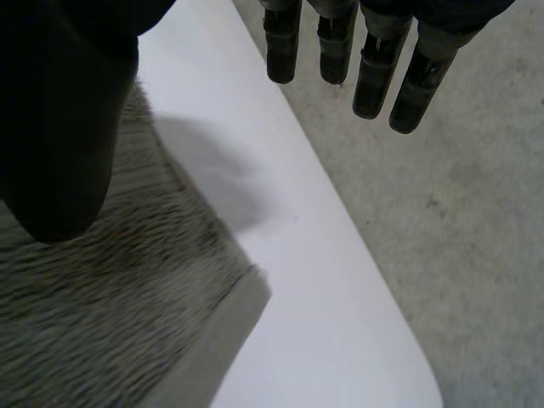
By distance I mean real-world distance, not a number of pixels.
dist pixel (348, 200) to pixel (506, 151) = 20.1 centimeters
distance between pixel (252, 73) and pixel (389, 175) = 22.8 centimeters
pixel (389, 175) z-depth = 46.0 centimeters
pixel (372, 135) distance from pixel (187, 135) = 31.0 centimeters
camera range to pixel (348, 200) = 48.7 centimeters
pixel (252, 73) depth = 42.3 centimeters
